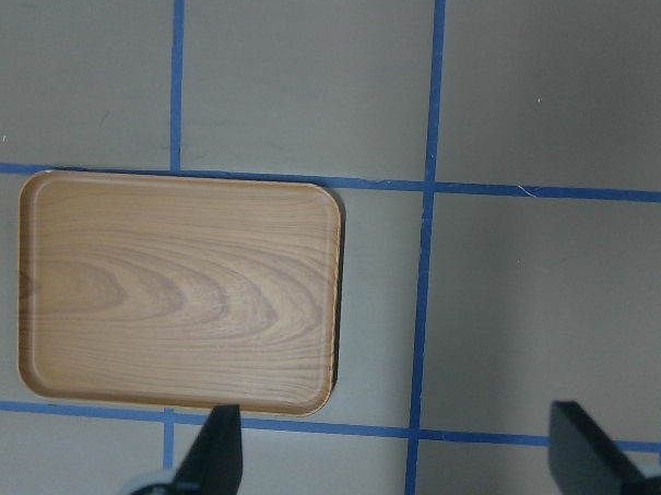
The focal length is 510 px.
Looking at the image, does the tray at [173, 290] sit to the right of the end effector?
Answer: no
How far away along the pointing direction is the tray from the gripper fingertips? Roughly is fine. Spell it out.
Answer: thirty-three centimetres
